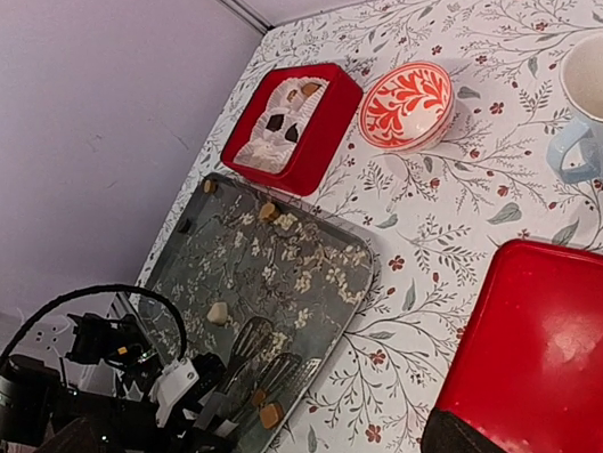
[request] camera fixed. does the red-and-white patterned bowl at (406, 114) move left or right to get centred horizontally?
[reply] left
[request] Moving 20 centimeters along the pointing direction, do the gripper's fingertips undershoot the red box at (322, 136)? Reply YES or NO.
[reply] YES
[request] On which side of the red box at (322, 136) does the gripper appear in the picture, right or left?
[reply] left
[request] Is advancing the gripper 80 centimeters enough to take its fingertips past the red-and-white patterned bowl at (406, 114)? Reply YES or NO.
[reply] YES
